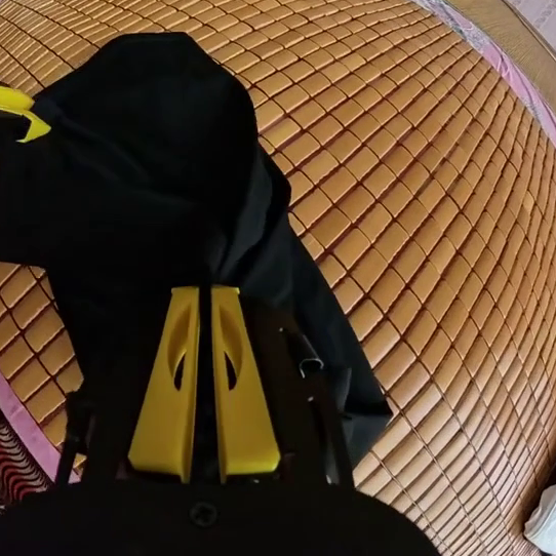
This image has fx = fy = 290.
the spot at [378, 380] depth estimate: 20.5 centimeters
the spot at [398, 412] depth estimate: 20.4 centimeters
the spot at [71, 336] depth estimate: 16.6 centimeters
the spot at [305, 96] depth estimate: 25.1 centimeters
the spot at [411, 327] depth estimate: 22.0 centimeters
